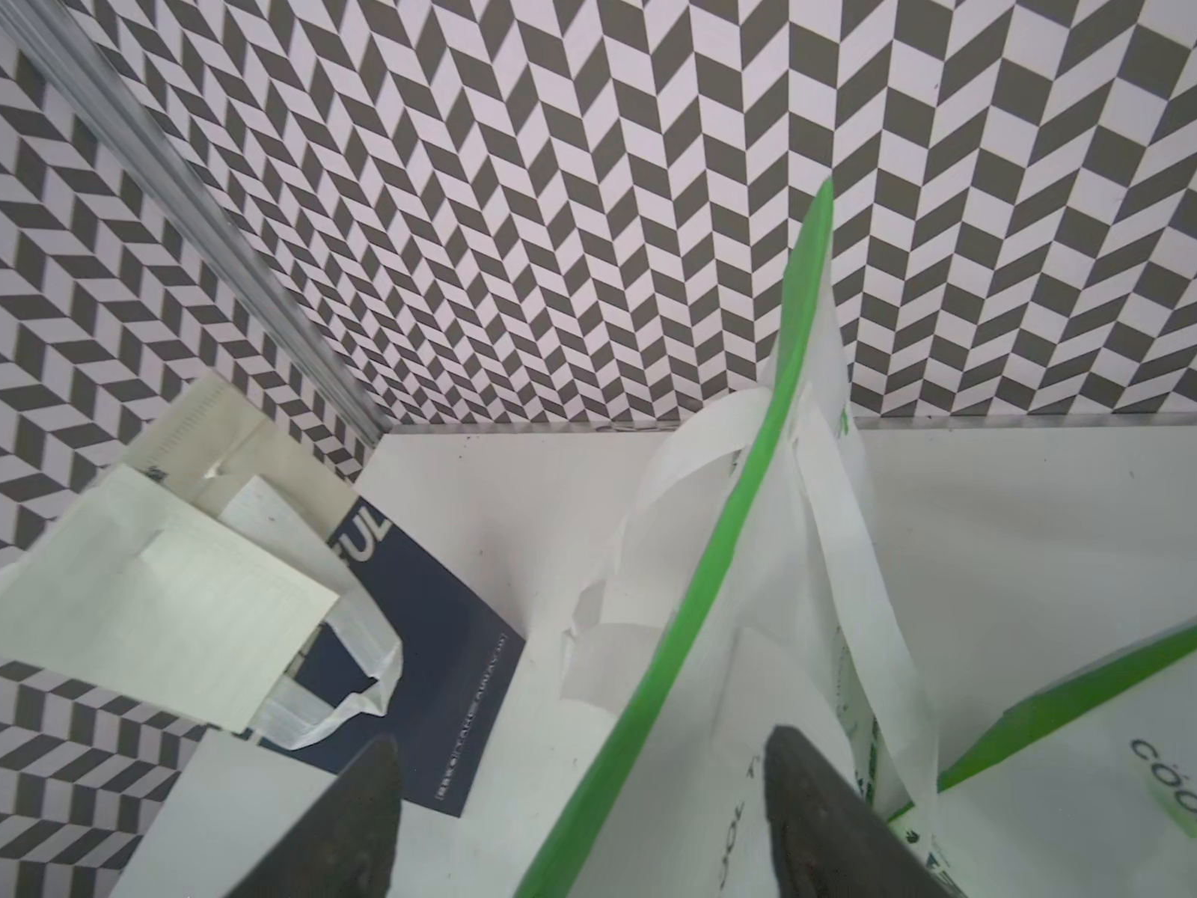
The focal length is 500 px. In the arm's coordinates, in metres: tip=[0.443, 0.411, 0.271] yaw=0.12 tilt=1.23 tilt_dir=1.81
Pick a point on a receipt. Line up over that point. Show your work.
Receipt: pixel (149, 605)
Where the gripper would land: (715, 892)
Offset right in the picture ≈ -0.185 m
Offset up in the picture ≈ 0.071 m
Picture right, in the arm's axes = (cos(yaw), sin(yaw)) = (cos(0.12), sin(0.12)) = (0.993, 0.120)
Picture up, in the arm's axes = (-sin(yaw), cos(yaw)) = (-0.120, 0.993)
Move = offset right × picture right + offset up × picture up = -0.185 × (0.993, 0.120) + 0.071 × (-0.120, 0.993) = (-0.192, 0.048) m
New position = tip + move = (0.443, 0.411) + (-0.192, 0.048) = (0.251, 0.459) m
Length of the move = √((-0.192)² + 0.048²) = 0.198 m
Lined up before the move (within 0.02 m)? 0.198 ≥ 0.02, so no
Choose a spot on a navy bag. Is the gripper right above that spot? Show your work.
Navy bag: pixel (443, 662)
Where the gripper would land: (715, 892)
Offset right in the picture ≈ -0.151 m
Offset up in the picture ≈ 0.114 m
Picture right, in the arm's axes = (cos(yaw), sin(yaw)) = (cos(0.12), sin(0.12)) = (0.993, 0.120)
Picture up, in the arm's axes = (-sin(yaw), cos(yaw)) = (-0.120, 0.993)
Move = offset right × picture right + offset up × picture up = -0.151 × (0.993, 0.120) + 0.114 × (-0.120, 0.993) = (-0.164, 0.095) m
New position = tip + move = (0.443, 0.411) + (-0.164, 0.095) = (0.279, 0.506) m
Length of the move = √((-0.164)² + 0.095²) = 0.190 m
Lined up (within 0.02 m)? 0.190 ≥ 0.02, so no
